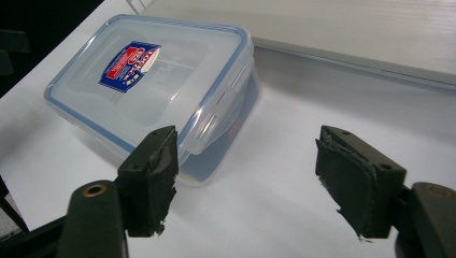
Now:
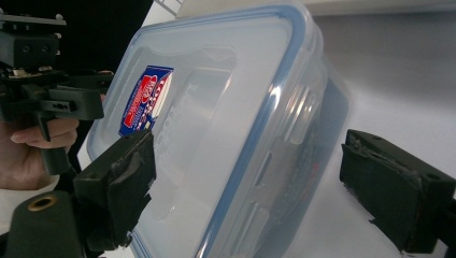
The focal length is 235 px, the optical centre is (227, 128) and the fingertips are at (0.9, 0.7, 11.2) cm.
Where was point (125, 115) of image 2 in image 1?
[107, 71]
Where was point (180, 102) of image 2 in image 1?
[167, 64]
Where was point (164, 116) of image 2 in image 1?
[153, 72]
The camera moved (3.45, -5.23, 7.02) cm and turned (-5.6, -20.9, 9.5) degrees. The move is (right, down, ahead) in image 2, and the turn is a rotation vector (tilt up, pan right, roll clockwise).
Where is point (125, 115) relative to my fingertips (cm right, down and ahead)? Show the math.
In image 1: (107, 71)
Lens distortion: small
With the camera's turn undone = (107, 71) rotated by (5.6, 20.9, -9.5) degrees = (191, 66)
Parallax in x = 191 - 125 = 66 px
Pixels from centre = 191 - 227 = -36 px
Depth = (focal length * move right - pixels from centre * move ahead) / parallax = (235 * 3.45 - (-36) * 7.02) / 66 = (810.75 - (-252.72)) / 66 = 1063.47 / 66 = 16.1 cm
Right of the camera = (x - centre x) * depth / focal length = (125 - 227) * 16.1 / 235 = -7.0 cm
Down from the camera = (y - centre y) * depth / focal length = (115 - 128) * 16.1 / 235 = -0.9 cm
Offset = (right, down, depth) - fingertips = (-7.0, -0.9, 16.1) - (0.9, 0.7, 11.2) = (-7.9, -1.6, 4.9) cm
Would the fingertips close on that exact spot? no
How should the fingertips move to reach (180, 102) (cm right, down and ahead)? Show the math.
In image 1: (167, 64)
Lens distortion: small
With the camera's turn undone = (167, 64) rotated by (5.6, 20.9, -9.5) degrees = (242, 45)
Parallax in x = 242 - 180 = 62 px
Pixels from centre = 242 - 227 = 15 px
Depth = (focal length * move right - pixels from centre * move ahead) / parallax = (235 * 3.45 - 15 * 7.02) / 62 = (810.75 - 105.3) / 62 = 705.45 / 62 = 11.4 cm
Right of the camera = (x - centre x) * depth / focal length = (180 - 227) * 11.4 / 235 = -2.3 cm
Down from the camera = (y - centre y) * depth / focal length = (102 - 128) * 11.4 / 235 = -1.3 cm
Offset = (right, down, depth) - fingertips = (-2.3, -1.3, 11.4) - (0.9, 0.7, 11.2) = (-3.2, -2.0, 0.2) cm
Would the fingertips close on that exact spot? maybe
